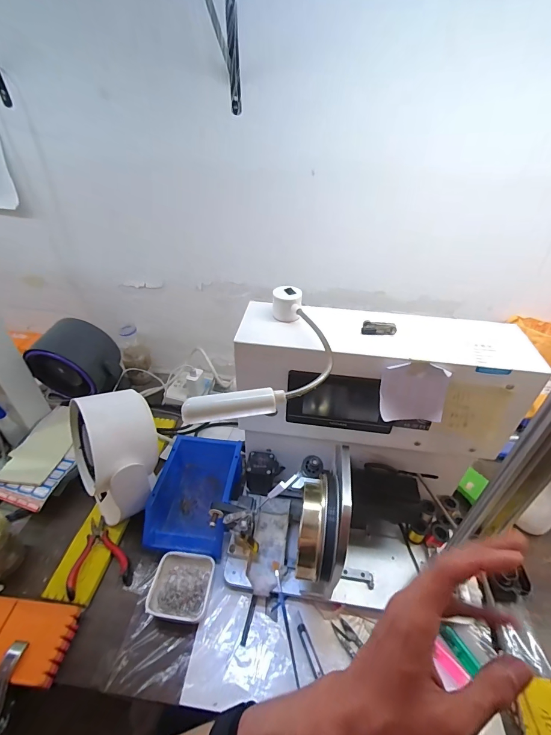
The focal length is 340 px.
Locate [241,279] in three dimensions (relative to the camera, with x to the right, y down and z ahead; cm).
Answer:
(-7.2, -18.7, 72.8)

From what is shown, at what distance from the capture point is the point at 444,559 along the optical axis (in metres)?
0.223

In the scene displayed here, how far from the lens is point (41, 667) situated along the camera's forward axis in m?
0.420

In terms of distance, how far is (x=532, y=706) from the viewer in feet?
1.313

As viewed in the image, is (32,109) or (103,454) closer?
(103,454)

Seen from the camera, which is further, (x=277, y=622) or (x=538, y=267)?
(x=538, y=267)

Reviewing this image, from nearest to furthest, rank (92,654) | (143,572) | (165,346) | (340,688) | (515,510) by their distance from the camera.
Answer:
(340,688)
(515,510)
(92,654)
(143,572)
(165,346)

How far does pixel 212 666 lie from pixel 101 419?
362 millimetres

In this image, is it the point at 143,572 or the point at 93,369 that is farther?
the point at 93,369

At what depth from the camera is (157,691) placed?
416 millimetres

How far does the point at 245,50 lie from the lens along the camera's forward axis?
0.504m

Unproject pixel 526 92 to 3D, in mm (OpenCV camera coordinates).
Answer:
(370, -406, 506)

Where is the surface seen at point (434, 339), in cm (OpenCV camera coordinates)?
(19.1, -3.4, 41.3)

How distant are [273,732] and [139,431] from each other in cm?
39.8

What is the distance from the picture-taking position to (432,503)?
562 millimetres

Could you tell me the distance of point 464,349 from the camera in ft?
1.303

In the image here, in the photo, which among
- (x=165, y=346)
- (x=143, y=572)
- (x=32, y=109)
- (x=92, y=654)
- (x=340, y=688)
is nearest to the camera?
(x=340, y=688)

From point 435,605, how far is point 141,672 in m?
0.417

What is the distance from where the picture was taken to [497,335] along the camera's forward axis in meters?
0.422

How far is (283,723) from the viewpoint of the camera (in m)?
0.232

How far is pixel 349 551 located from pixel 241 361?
1.144 ft

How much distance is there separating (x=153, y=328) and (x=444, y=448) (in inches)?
26.47

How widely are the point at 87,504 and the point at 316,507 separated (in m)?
0.436
